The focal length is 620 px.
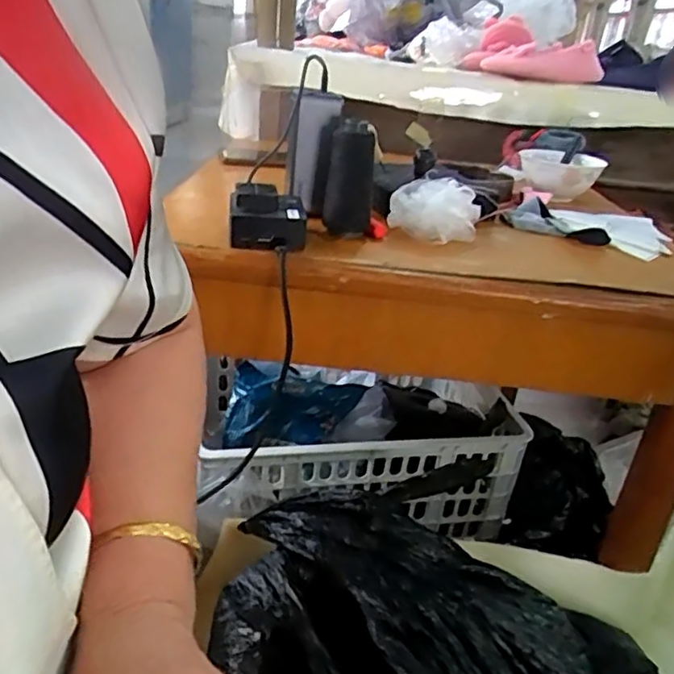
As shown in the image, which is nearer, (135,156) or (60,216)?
(60,216)

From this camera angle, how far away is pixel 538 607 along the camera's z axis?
64.0 cm

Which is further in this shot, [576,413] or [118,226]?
[576,413]

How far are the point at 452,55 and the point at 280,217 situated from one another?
838 millimetres

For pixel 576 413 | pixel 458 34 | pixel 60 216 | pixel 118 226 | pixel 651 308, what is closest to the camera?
pixel 60 216

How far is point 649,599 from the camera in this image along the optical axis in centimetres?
73.4

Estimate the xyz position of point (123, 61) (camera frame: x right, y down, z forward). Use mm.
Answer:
(-77, -99, 222)

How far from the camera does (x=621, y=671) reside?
652mm

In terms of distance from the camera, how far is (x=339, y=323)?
591mm

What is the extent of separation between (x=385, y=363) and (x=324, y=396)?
0.268 metres

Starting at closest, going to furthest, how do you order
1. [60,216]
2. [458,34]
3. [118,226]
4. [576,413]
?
[60,216], [118,226], [458,34], [576,413]

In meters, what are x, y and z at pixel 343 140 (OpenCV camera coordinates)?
(0.006, -0.187, 0.588)

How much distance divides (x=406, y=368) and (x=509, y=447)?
337 mm

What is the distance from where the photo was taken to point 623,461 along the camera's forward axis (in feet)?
3.660

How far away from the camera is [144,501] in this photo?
0.316m

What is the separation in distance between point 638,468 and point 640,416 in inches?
22.85

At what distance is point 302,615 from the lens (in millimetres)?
566

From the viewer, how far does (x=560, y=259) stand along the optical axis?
2.235 ft

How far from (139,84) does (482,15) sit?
1.719 meters

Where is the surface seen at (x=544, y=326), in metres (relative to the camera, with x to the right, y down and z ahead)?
(0.191, -0.009, 0.567)

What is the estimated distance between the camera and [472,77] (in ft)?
3.720

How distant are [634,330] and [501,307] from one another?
4.62 inches

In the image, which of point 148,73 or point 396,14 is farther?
point 396,14
